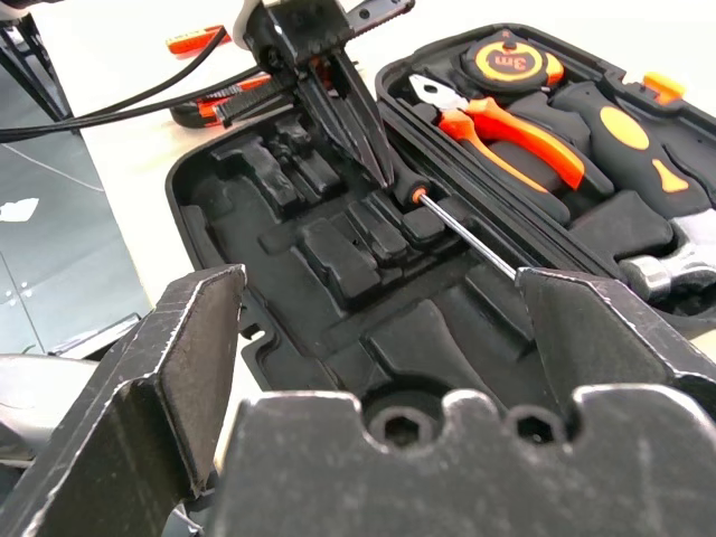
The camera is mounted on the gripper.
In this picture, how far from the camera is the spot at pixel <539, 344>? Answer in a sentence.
The image puts the spot at pixel <539, 344> at a depth of 9.4 cm.

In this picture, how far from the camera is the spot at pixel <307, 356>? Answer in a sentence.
The image puts the spot at pixel <307, 356> at a depth of 19.8 cm.

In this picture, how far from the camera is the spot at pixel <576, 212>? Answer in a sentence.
The image puts the spot at pixel <576, 212> at a depth of 23.8 cm.

